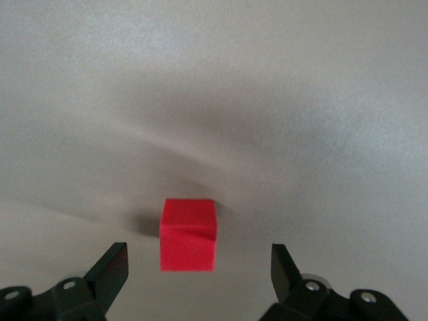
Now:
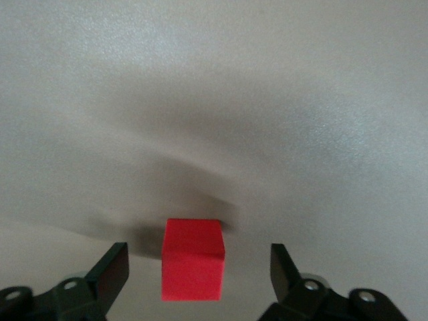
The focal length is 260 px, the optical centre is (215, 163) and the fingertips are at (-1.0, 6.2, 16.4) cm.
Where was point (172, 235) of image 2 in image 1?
[170, 214]
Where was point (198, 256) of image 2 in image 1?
[194, 232]
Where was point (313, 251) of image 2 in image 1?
[307, 239]
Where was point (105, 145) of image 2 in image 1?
[107, 135]
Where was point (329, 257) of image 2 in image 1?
[322, 247]
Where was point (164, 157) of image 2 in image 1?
[163, 148]
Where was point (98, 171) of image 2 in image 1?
[100, 160]
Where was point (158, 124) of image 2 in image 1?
[158, 118]
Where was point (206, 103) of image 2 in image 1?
[205, 99]
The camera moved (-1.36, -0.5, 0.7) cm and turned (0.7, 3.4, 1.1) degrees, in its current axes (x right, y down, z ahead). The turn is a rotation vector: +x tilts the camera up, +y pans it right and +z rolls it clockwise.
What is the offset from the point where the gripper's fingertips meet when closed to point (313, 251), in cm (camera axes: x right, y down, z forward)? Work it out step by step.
In image 1: (307, 239)
Lens distortion: small
Without the rotation = (307, 239) rotated by (-0.7, -3.4, -1.1) degrees = (292, 239)
Disparity in x = 292 - 313 = -21 px
Pixels from centre = 292 - 215 = 77 px
Depth = (focal length * move right - pixels from centre * move ahead) / disparity = (260 * (-1.36) - 77 * 0.7) / (-21) = (-353.6 - 53.9) / (-21) = -407.5 / (-21) = 19.4 cm
Right of the camera ~ 7.4 cm
Down from the camera ~ 6.7 cm
From the fingertips = (right, down, depth) - fingertips = (7.4, 6.7, 19.4) - (-1.0, 6.2, 16.4) = (8.4, 0.5, 3.0) cm
Between the fingers? no
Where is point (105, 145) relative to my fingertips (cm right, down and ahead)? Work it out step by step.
In image 1: (107, 135)
Lens distortion: small
Without the rotation = (107, 135) rotated by (-0.7, -3.4, -1.1) degrees = (88, 140)
Disparity in x = 88 - 105 = -17 px
Pixels from centre = 88 - 215 = -127 px
Depth = (focal length * move right - pixels from centre * move ahead) / disparity = (260 * (-1.36) - (-127) * 0.7) / (-17) = (-353.6 - (-88.9)) / (-17) = -264.7 / (-17) = 15.6 cm
Right of the camera = (x - centre x) * depth / focal length = (105 - 215) * 15.6 / 260 = -6.6 cm
Down from the camera = (y - centre y) * depth / focal length = (145 - 163) * 15.6 / 260 = -1.1 cm
From the fingertips = (right, down, depth) - fingertips = (-6.6, -1.1, 15.6) - (-1.0, 6.2, 16.4) = (-5.6, -7.3, -0.8) cm
Between the fingers? no
